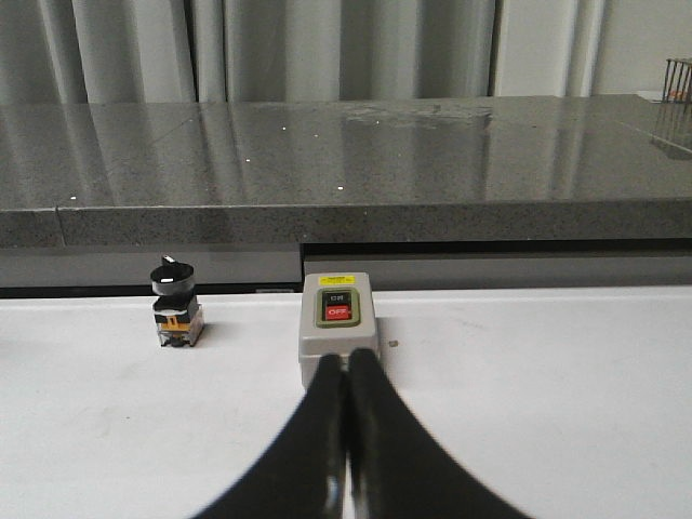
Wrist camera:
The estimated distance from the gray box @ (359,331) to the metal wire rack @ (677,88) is 98 cm.
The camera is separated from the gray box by 39 cm.
